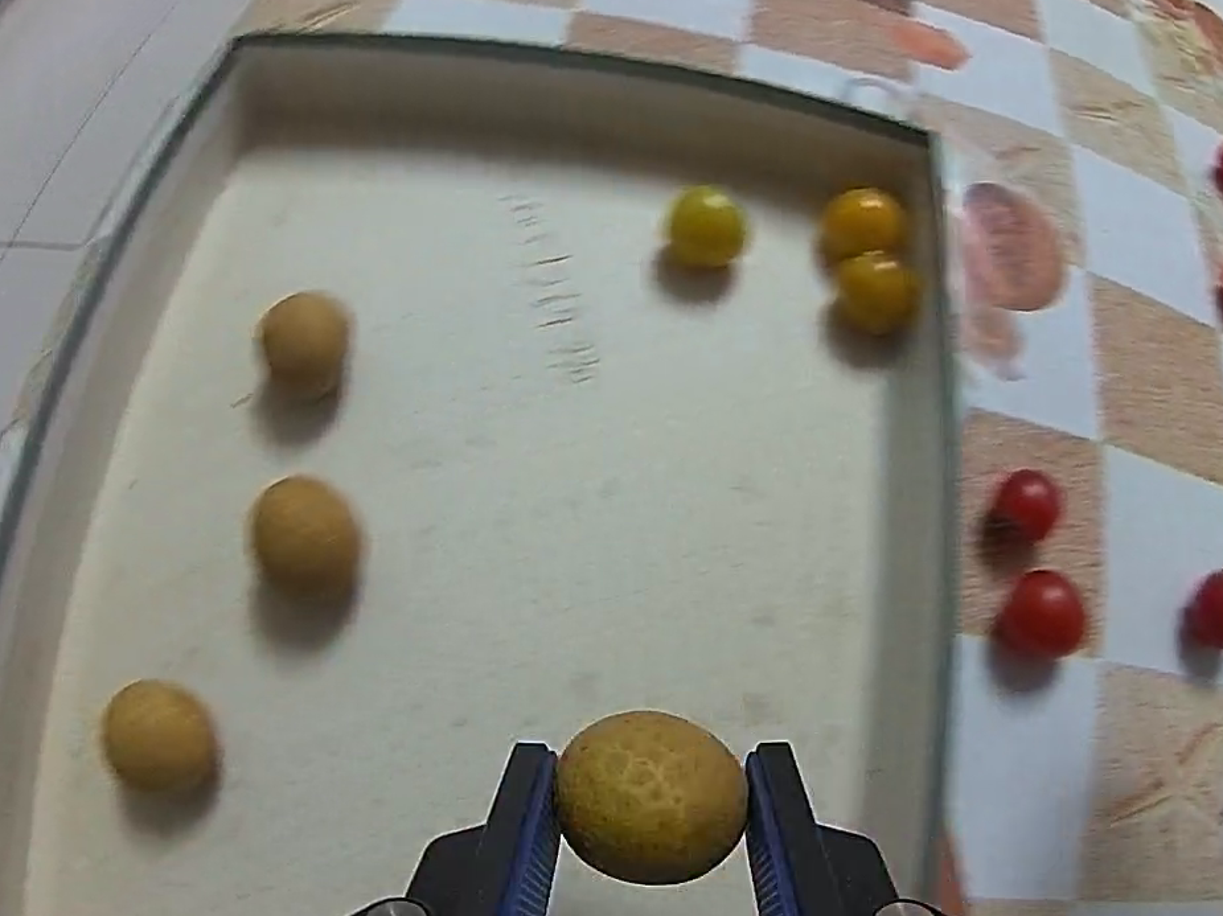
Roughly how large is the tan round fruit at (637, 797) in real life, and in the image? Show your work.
True size ≈ 2.6 cm
Endpoints: (557, 797), (746, 797)
Size in pixels = 746 − 557 = 189 px
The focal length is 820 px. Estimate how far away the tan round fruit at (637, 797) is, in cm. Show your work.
Depth = focal length × true size ÷ size in pixels = 820 × 2.6 ÷ 189 = 11.3 cm
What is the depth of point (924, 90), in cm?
25.0
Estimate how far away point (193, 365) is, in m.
0.186
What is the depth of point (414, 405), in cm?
18.9
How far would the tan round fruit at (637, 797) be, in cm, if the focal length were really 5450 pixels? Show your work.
Depth = focal length × true size ÷ size in pixels = 5450 × 2.6 ÷ 189 = 75.0 cm
